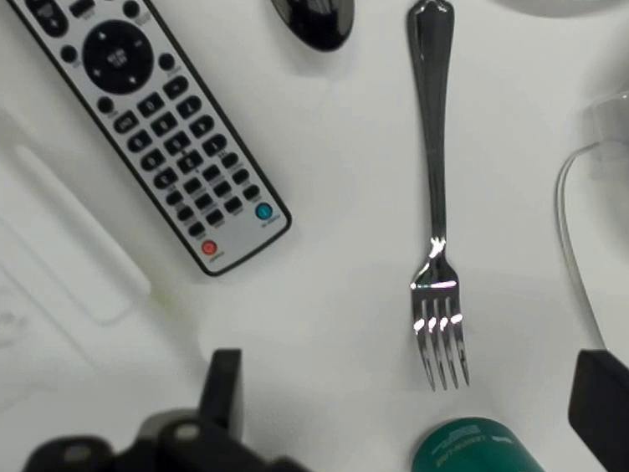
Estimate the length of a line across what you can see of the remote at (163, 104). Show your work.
Physical size ≈ 4.8 cm
Edge pixels: (110, 142), (200, 78)
Size in pixels = √((200 - 110)² + (142 - 78)²) = 110 px
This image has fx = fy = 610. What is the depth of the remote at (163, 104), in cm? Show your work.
Distance from the camera = focal length × physical size / size in pixels = 610 × 4.8 / 110 = 26.6 cm
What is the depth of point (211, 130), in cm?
26.6
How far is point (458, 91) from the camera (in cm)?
28.8
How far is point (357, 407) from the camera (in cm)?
33.2
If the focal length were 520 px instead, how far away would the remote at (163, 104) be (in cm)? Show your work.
Distance from the camera = focal length × physical size / size in pixels = 520 × 4.8 / 110 = 22.7 cm
